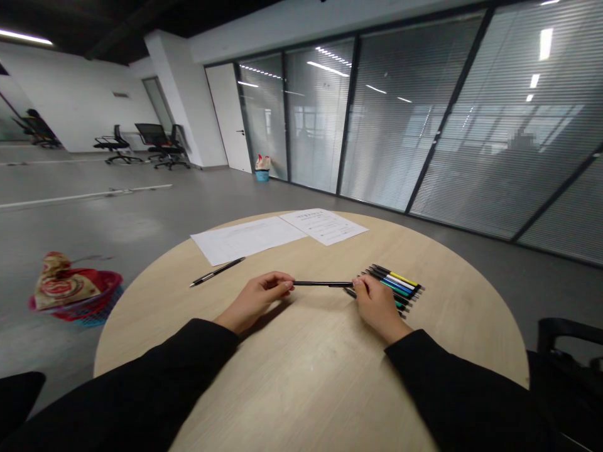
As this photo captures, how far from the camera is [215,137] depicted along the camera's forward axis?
464.0 cm

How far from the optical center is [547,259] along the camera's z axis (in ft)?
5.405

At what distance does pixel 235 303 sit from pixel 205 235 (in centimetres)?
40.6

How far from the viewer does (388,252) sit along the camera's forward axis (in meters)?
0.581

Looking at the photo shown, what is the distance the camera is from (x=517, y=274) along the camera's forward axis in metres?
1.712

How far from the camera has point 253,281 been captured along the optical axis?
1.285ft

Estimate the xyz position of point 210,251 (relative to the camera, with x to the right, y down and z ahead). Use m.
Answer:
(-0.245, 0.096, 0.599)

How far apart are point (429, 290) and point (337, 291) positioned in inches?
8.65

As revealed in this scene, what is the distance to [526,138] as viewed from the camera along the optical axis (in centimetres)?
445.5

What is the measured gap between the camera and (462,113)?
16.924ft

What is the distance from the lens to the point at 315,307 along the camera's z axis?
0.413m

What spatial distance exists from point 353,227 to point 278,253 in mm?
308

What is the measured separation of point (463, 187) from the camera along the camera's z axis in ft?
9.560

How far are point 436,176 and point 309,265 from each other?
14.166 feet

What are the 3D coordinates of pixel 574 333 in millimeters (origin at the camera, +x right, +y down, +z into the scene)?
(765, 402, 456)

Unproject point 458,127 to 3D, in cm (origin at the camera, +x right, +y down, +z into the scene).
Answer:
(492.9, -408.9, 565.8)
